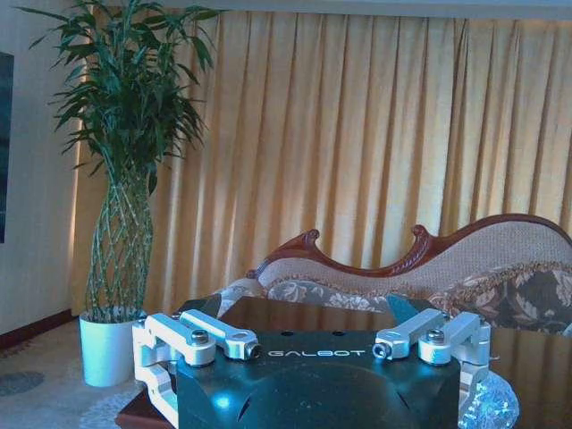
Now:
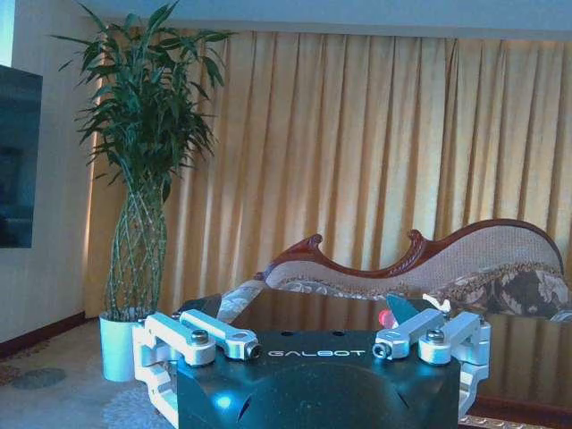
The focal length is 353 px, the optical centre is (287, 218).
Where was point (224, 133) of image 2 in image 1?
[217, 121]
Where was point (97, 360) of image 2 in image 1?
[78, 363]
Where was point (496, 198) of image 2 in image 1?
[506, 192]
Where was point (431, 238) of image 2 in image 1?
[436, 234]
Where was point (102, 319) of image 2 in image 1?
[82, 320]
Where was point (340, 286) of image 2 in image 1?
[337, 286]
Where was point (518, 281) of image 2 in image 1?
[534, 282]
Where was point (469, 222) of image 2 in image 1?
[477, 217]
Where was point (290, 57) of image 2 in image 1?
[286, 39]
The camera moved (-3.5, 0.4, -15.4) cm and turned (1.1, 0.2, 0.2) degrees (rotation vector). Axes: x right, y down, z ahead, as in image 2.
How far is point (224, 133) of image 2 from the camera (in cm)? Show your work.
Match in image 1: (217, 121)
Lens distortion: small
Without the rotation = (217, 121) rotated by (-1.1, -0.2, -0.2) degrees = (216, 128)
Disparity in x = 216 - 224 = -8 px, too small to triangulate
Depth ≈ 267.9 cm
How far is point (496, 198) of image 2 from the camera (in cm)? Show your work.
Match in image 1: (506, 192)
Lens distortion: small
Without the rotation = (506, 192) rotated by (-1.1, -0.2, -0.2) degrees = (504, 198)
Disparity in x = 504 - 496 = 8 px, too small to triangulate
Depth ≈ 250.7 cm
